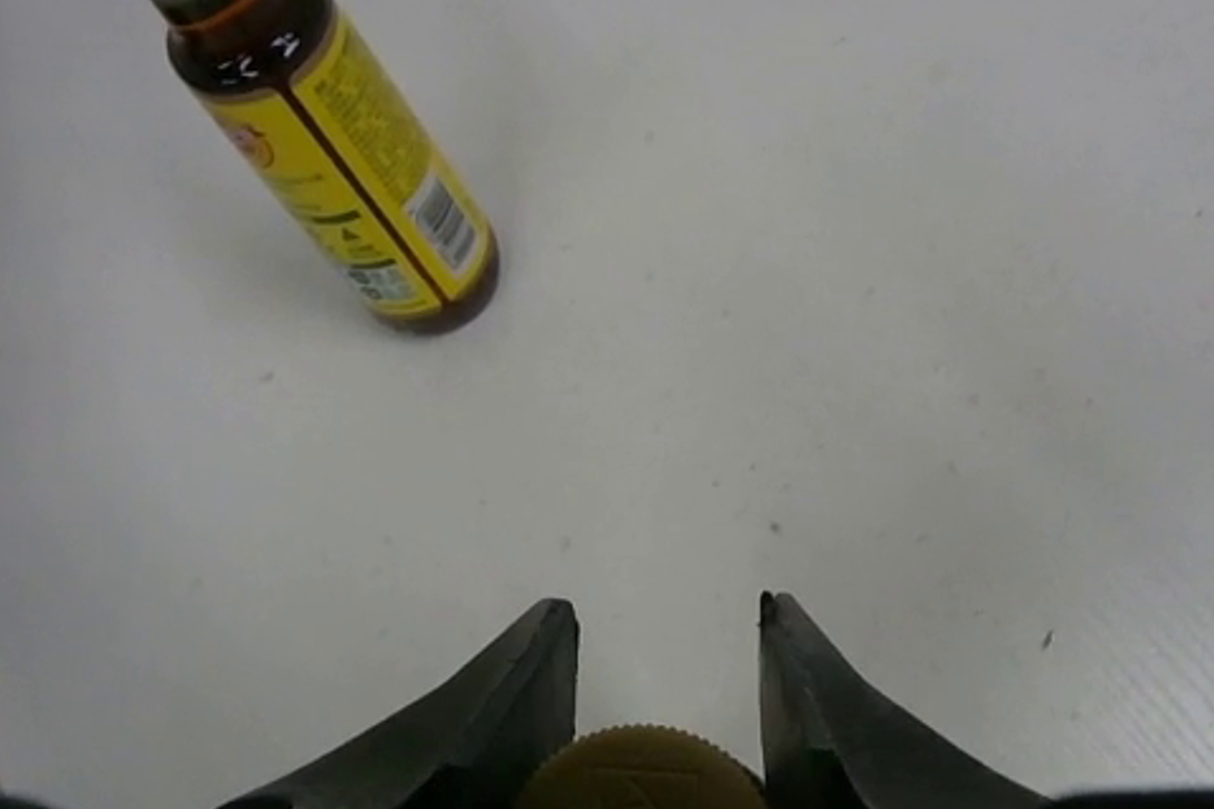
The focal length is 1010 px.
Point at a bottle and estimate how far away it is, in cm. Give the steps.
Pixel: (269, 51)
Edge pixels: (218, 122), (350, 28)
Span in pixels = sqrt((350 - 218)^2 + (122 - 28)^2) = 162 px
Real span ≈ 3.5 cm
Distance from the camera = focal length * real span / span in pixels = 1010 * 3.5 / 162 = 21.8 cm
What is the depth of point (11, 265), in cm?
33.5
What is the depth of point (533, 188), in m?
0.312
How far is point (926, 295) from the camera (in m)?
0.278
